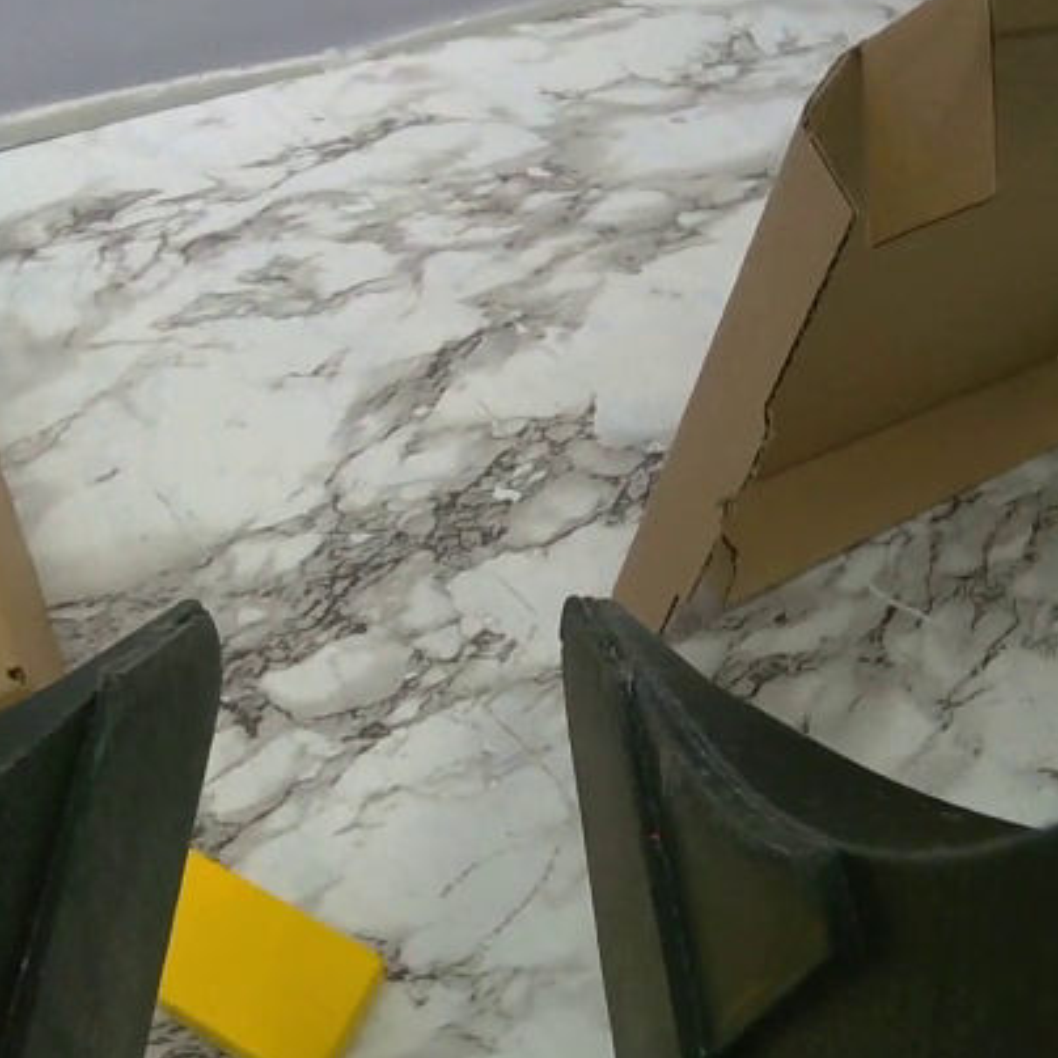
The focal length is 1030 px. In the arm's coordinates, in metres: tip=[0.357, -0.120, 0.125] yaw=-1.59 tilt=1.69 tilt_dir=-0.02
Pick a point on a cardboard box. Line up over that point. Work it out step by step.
Cardboard box: pixel (1014, 226)
Where the gripper would land: (406, 948)
Error right in the picture ≈ 0.148 m
Error up in the picture ≈ 0.128 m
Picture right, in the arm's axes = (cos(yaw), sin(yaw)) = (cos(-1.59), sin(-1.59)) = (-0.019, -1.000)
Picture up, in the arm's axes = (-sin(yaw), cos(yaw)) = (1.000, -0.019)
Move = error right × picture right + error up × picture up = 0.148 × (-0.019, -1.000) + 0.128 × (1.000, -0.019) = (0.125, -0.150) m
Target = tip + move = (0.357, -0.120) + (0.125, -0.150) = (0.482, -0.270) m
Length of the move = √(0.125² + (-0.150)²) = 0.195 m
Lined up already (within 0.02 m)? 0.195 ≥ 0.02, so no
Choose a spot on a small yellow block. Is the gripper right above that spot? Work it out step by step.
Small yellow block: pixel (263, 980)
Where the gripper would land: (406, 948)
Error right in the picture ≈ -0.029 m
Error up in the picture ≈ -0.012 m
Picture right, in the arm's axes = (cos(yaw), sin(yaw)) = (cos(-1.59), sin(-1.59)) = (-0.019, -1.000)
Picture up, in the arm's axes = (-sin(yaw), cos(yaw)) = (1.000, -0.019)
Move = error right × picture right + error up × picture up = -0.029 × (-0.019, -1.000) + (-0.012) × (1.000, -0.019) = (-0.011, 0.029) m
Target = tip + move = (0.357, -0.120) + (-0.011, 0.029) = (0.346, -0.091) m
Length of the move = √((-0.011)² + 0.029²) = 0.031 m
Lined up (within 0.02 m)? 0.031 ≥ 0.02, so no
